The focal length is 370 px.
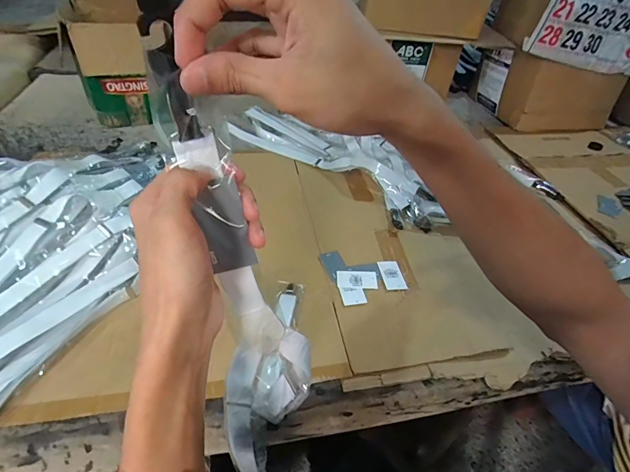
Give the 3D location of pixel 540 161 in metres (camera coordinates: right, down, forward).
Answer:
(0.682, -0.223, 1.100)

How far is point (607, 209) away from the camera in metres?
0.894

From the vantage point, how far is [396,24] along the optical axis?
3.557 ft

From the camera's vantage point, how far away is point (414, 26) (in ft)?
3.530

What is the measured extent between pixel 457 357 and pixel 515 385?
106 millimetres

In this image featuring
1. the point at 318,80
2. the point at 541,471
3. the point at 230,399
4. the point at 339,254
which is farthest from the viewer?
the point at 541,471

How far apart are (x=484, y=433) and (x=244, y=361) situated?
127.4cm

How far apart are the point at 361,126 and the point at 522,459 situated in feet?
4.812

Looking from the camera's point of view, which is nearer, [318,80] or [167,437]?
[318,80]

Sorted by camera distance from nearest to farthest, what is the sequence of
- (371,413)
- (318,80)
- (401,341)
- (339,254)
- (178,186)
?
(318,80) < (178,186) < (371,413) < (401,341) < (339,254)

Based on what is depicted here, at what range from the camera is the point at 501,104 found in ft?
4.004

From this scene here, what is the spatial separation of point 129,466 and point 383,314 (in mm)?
467

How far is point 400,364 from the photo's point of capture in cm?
56.5

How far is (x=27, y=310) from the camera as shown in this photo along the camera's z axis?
517mm

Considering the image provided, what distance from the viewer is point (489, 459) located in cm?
120.1

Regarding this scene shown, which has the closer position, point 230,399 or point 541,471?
point 230,399

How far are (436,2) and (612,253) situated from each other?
31.24 inches

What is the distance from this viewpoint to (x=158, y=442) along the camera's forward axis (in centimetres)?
20.9

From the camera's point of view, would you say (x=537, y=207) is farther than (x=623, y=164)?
No

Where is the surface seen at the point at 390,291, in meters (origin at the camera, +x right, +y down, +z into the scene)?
(0.133, 0.098, 0.645)

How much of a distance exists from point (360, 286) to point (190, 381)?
453mm

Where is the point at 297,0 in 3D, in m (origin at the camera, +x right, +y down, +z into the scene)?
(-0.008, -0.104, 0.164)

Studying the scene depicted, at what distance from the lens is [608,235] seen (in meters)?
0.831
